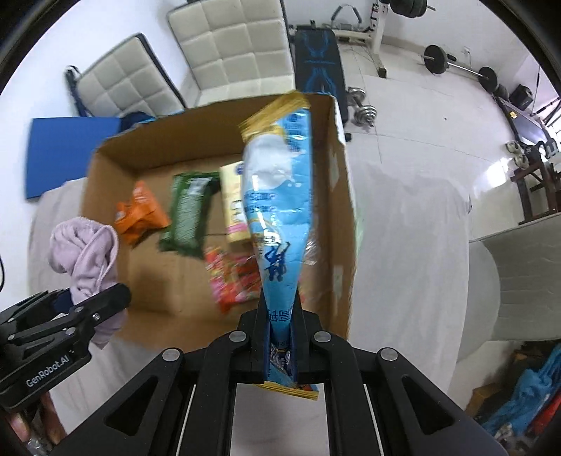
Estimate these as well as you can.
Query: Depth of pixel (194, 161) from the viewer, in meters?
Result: 0.296 meters
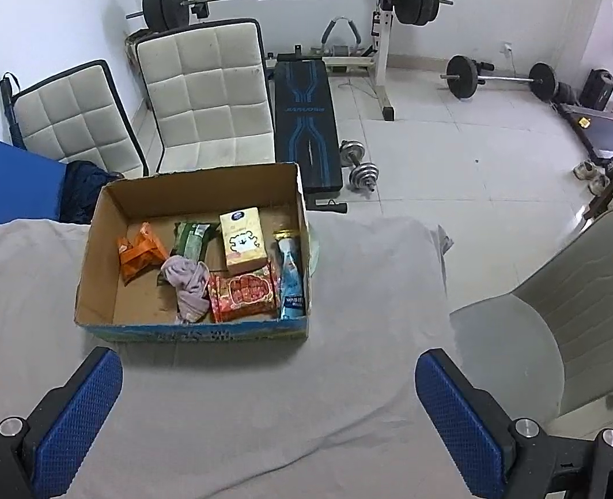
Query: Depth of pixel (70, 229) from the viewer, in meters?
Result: 0.615 meters
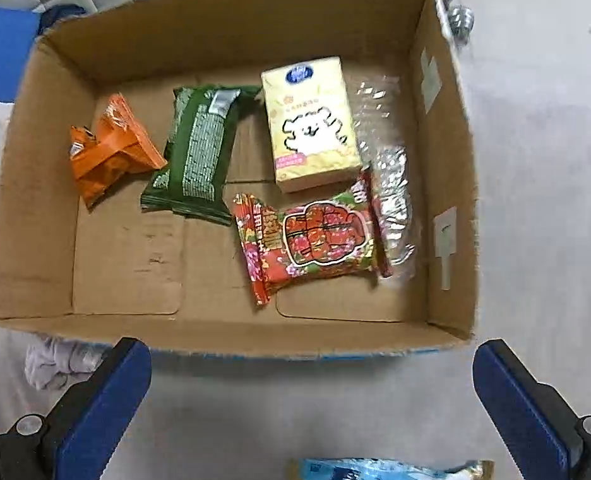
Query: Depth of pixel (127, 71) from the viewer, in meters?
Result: 0.336 meters
